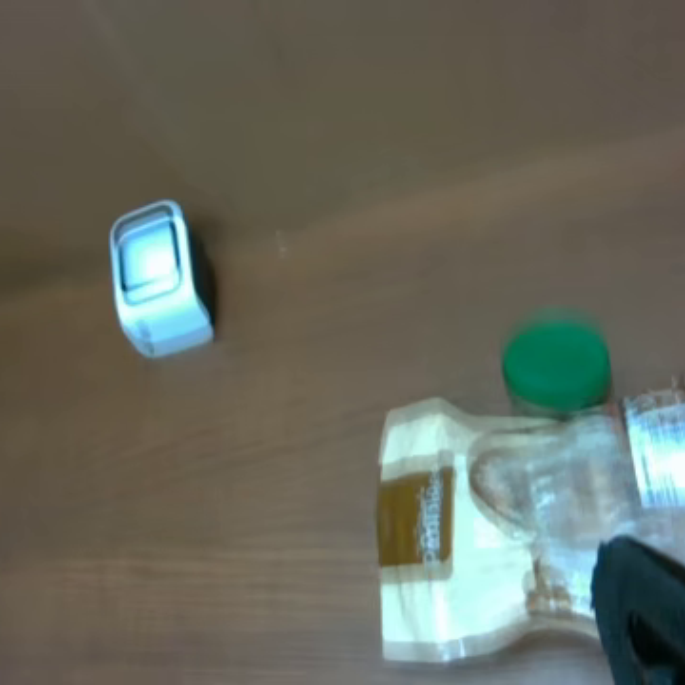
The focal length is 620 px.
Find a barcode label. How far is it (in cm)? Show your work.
Position in the image: (676, 463)
Opposite edges: (666, 408), (684, 506)
Apparent span = sqrt((684 - 666)^2 + (506 - 408)^2) = 100 px
Actual span: about 5.7 cm
Depth = focal length * actual span / apparent span = 620 * 5.7 / 100 = 35.3 cm
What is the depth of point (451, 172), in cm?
65.0
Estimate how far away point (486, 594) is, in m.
0.34
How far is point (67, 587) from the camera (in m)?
0.54
